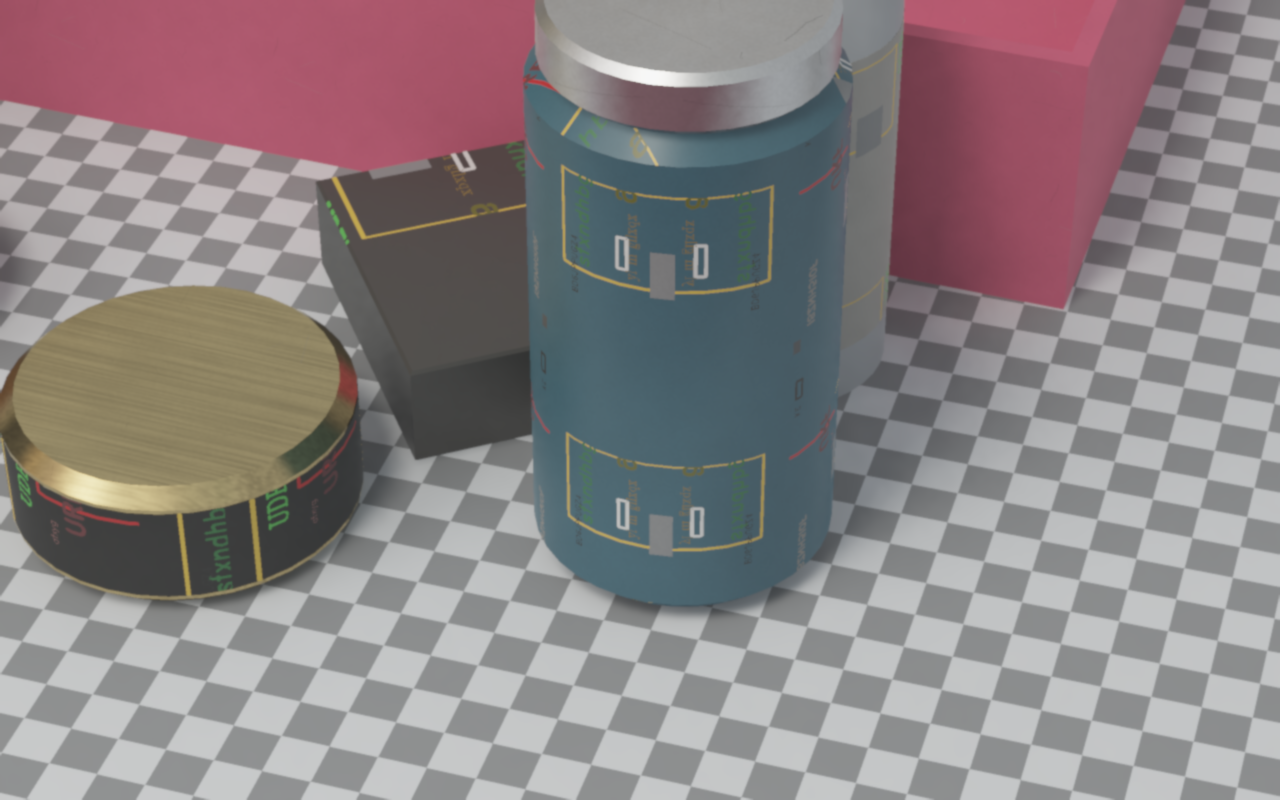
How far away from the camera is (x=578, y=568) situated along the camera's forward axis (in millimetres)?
750

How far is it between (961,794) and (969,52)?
201 mm

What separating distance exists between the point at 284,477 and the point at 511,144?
0.492ft

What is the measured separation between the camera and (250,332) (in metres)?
0.777

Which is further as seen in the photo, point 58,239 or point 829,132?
point 58,239

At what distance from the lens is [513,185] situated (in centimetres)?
83.9

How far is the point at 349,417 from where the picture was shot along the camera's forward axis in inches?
29.83

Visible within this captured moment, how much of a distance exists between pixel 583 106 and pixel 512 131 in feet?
0.645

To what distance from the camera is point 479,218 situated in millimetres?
827

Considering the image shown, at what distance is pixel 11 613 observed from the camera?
2.462ft

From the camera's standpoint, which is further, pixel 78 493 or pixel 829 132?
pixel 78 493

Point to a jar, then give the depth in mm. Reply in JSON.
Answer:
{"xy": [685, 288], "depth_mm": 688}

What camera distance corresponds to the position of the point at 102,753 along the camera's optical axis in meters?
0.714

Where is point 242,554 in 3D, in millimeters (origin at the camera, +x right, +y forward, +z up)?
(-92, 745, -36)

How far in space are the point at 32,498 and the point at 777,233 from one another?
19.0 cm

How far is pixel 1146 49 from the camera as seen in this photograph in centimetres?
89.8

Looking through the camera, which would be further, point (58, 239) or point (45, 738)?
point (58, 239)

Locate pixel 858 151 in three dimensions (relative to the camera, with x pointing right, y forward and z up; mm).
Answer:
(52, 769, 59)
